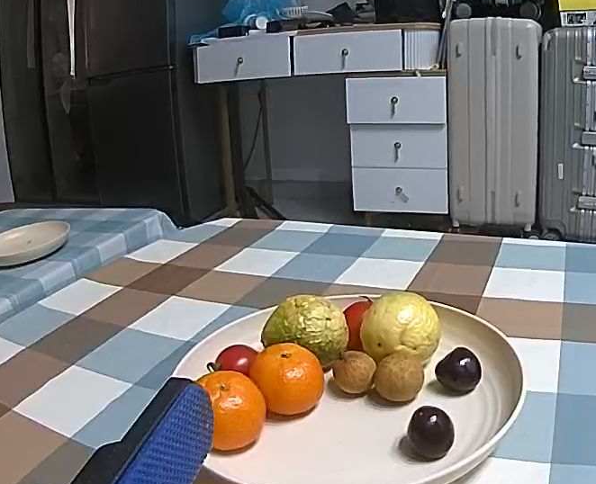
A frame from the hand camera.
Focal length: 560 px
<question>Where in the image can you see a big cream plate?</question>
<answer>x=489, y=413</answer>
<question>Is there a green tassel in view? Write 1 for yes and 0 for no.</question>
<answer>0</answer>
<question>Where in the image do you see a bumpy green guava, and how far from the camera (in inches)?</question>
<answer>x=306, y=329, 13.1 in</answer>
